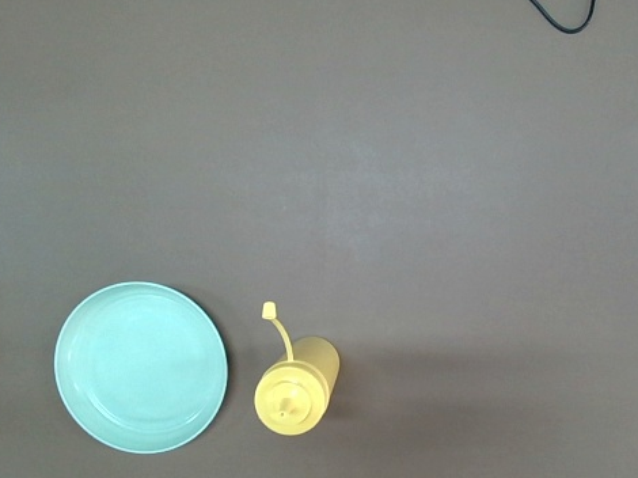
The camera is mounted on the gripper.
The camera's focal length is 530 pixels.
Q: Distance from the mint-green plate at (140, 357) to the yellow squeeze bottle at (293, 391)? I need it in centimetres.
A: about 26.6 centimetres
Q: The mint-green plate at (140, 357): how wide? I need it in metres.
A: about 0.197 metres
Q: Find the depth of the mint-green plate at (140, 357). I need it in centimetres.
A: about 60.7 centimetres
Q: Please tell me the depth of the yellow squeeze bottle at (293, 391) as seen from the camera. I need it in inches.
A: about 17.2 inches
